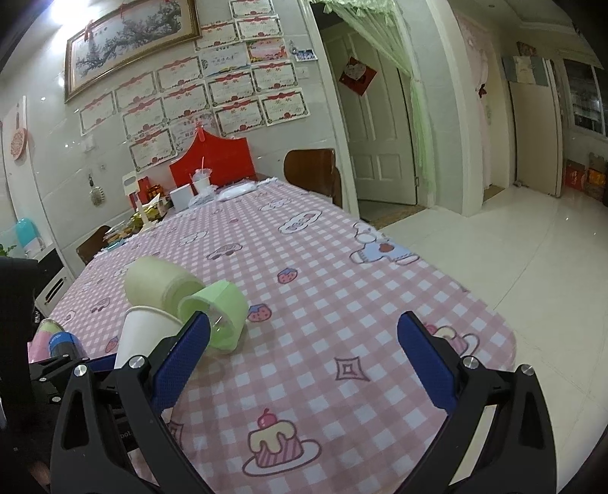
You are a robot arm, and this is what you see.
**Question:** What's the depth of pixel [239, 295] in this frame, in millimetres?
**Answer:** ~216mm

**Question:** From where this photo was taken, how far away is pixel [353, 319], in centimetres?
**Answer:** ~20.5cm

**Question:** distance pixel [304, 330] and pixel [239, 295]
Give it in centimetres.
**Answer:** ~6.9cm

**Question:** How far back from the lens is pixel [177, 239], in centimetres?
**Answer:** ~53.8cm

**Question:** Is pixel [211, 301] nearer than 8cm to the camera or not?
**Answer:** No

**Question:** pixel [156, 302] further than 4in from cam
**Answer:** Yes

